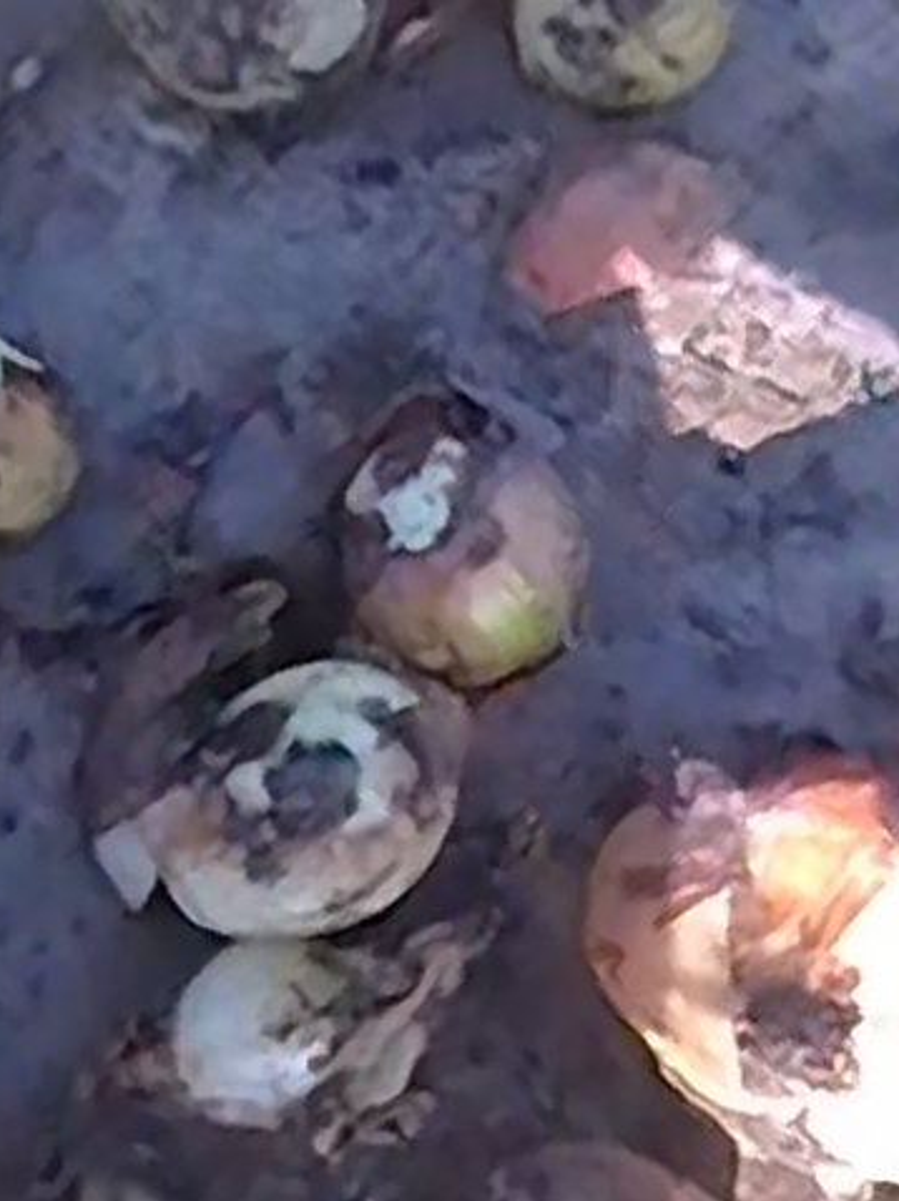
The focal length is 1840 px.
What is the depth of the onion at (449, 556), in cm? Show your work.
Opposite edges: (460, 388), (460, 688)
Real span ≈ 7.1 cm
Span in the image = 688 − 388 = 300 px
Distance from the camera = focal length × real span ÷ span in the image = 1840 × 7.1 ÷ 300 = 43.5 cm
